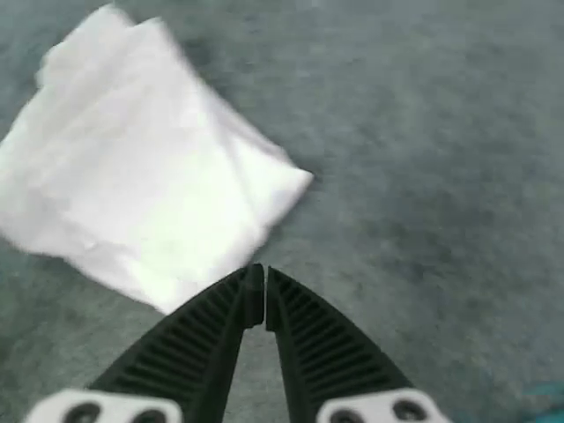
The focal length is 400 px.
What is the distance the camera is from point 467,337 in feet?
0.994

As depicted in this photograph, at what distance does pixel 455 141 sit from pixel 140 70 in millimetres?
224

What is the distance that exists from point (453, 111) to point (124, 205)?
0.241 m

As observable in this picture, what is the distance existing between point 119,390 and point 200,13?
25.3 centimetres

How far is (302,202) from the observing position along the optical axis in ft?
0.928

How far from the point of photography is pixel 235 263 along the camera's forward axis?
27.8cm

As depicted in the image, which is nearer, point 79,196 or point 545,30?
point 79,196

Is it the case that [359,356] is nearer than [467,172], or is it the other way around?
[359,356]

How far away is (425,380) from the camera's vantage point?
0.301 meters

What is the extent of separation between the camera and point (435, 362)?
30.1 cm

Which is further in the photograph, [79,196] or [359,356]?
[79,196]

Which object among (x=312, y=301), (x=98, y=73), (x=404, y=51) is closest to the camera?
(x=312, y=301)

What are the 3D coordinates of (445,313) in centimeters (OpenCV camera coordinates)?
(11.7, 7.6, 30.0)

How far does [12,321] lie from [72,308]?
0.039m

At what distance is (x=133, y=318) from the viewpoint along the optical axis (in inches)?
10.75

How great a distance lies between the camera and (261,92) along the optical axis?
0.274 m

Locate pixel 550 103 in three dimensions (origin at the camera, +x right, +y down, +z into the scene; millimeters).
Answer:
(197, -82, 301)

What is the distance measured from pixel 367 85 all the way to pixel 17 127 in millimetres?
230

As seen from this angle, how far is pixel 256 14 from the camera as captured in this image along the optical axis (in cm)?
27.1

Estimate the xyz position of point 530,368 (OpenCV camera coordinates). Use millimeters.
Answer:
(188, 123, 311)

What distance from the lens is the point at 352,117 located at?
0.283m

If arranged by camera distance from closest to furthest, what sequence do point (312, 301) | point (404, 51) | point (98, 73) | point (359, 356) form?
point (359, 356), point (312, 301), point (98, 73), point (404, 51)

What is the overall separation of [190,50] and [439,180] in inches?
7.78
